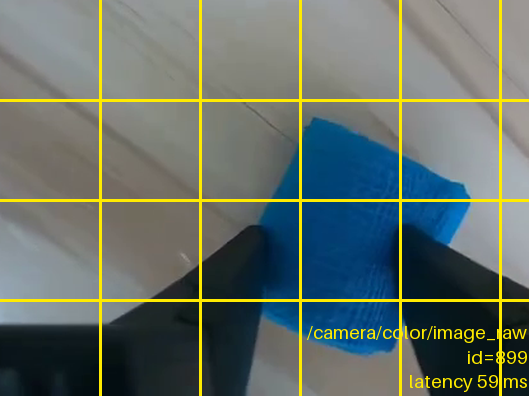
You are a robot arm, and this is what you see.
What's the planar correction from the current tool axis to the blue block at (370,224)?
1 cm to the right, 1 cm up
